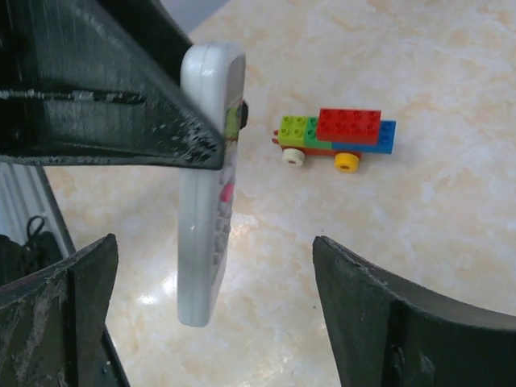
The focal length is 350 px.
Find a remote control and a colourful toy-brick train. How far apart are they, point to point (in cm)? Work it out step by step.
Remote control: pixel (213, 64), depth ≈ 11.5 cm
Colourful toy-brick train: pixel (346, 133), depth ≈ 37.1 cm
Offset in the image plane ≈ 13.6 cm
Depth offset = 37.1 − 11.5 = 25.6 cm
Straight-line distance = √(offset in the image plane² + depth offset²) = √(13.6² + 25.6²) = 29.0 cm
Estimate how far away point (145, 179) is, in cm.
52.5
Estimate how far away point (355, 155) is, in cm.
40.5
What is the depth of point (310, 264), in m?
0.40
